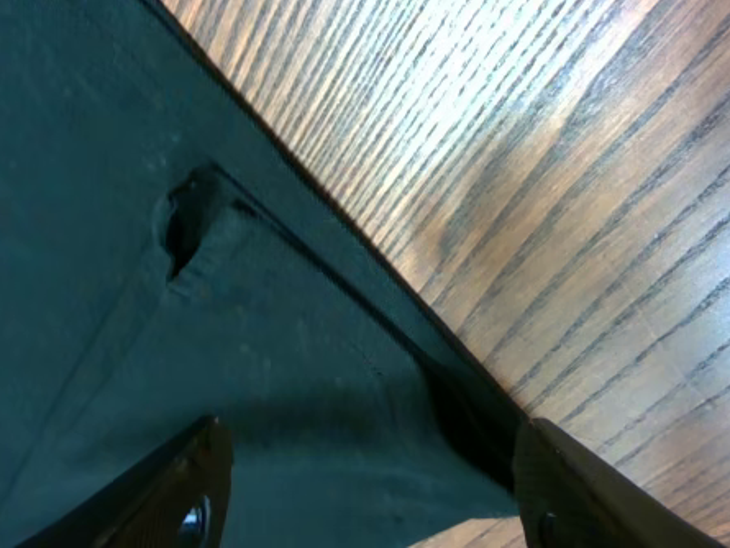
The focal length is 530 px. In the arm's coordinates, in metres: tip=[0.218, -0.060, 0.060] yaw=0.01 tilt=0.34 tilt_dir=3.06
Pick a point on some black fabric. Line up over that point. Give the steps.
Black fabric: pixel (71, 328)
Going straight down, the gripper lands at: (452, 283)
Error right in the picture ≈ -0.166 m
Error up in the picture ≈ -0.052 m
Picture right, in the arm's axes = (cos(yaw), sin(yaw)) = (cos(0.01), sin(0.01)) = (1.000, 0.010)
Picture up, in the arm's axes = (-sin(yaw), cos(yaw)) = (-0.010, 1.000)
Move = error right × picture right + error up × picture up = -0.166 × (1.000, 0.010) + (-0.052) × (-0.010, 1.000) = (-0.165, -0.054) m
Target = tip + move = (0.218, -0.060) + (-0.165, -0.054) = (0.053, -0.114) m
Length of the move = √((-0.165)² + (-0.054)²) = 0.174 m
Lined up before the move (within 0.02 m)? 0.174 ≥ 0.02, so no
